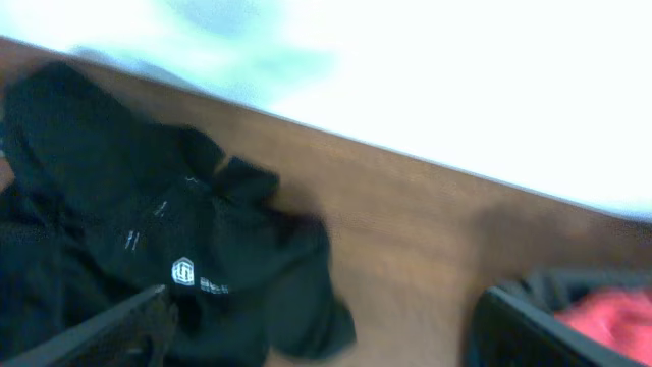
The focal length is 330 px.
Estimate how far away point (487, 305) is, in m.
0.090
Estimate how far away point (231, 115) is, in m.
0.426
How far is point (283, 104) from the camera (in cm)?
40.1
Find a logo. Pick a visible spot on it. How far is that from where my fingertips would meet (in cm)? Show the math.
Where the fingertips would meet: pixel (322, 303), depth ≈ 9.5 cm
Logo: pixel (181, 266), depth ≈ 32.1 cm
Ahead = object depth - fingertip depth = 32.1 - 9.5 = 22.6 cm
Right of the fingertips ≈ -13.8 cm
Down from the fingertips ≈ 4.7 cm
Total distance = sqrt(ahead^2 + right^2 + down^2) = sqrt(22.6^2 + (-13.8)^2 + 4.7^2) = 26.9 cm
